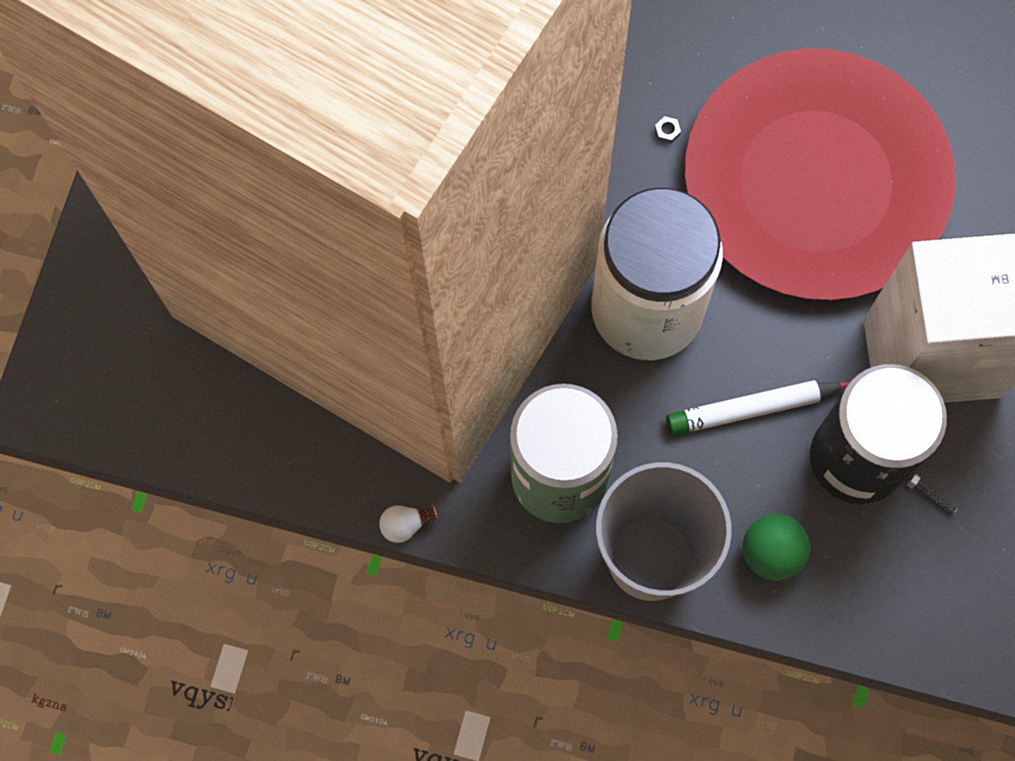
Find the depth of the spot at (1010, 286).
[A] 40 cm [B] 166 cm [C] 103 cm [D] 65 cm
Answer:
[C]
the depth at the box at (950, 316)?
[A] 32 cm [B] 47 cm [C] 103 cm [D] 70 cm
Answer:
[C]
What distance is there between the can at (562, 452) and the marker at (750, 406)?
[A] 78 cm [B] 18 cm [C] 48 cm [D] 29 cm
Answer:
[B]
Depth estimate for the spot at (799, 220), please.
[A] 298 cm [B] 190 cm [C] 121 cm
Answer:
[C]
Can you estimate how far the box at (950, 316) is from the cup at (662, 530)?
[A] 13 cm [B] 46 cm [C] 25 cm
Answer:
[C]
What's the depth of the marker at (750, 406) in this frame?
[A] 50 cm [B] 76 cm [C] 177 cm [D] 116 cm
Answer:
[D]
Give me the depth of the spot at (792, 561).
[A] 111 cm [B] 64 cm [C] 37 cm [D] 193 cm
Answer:
[A]
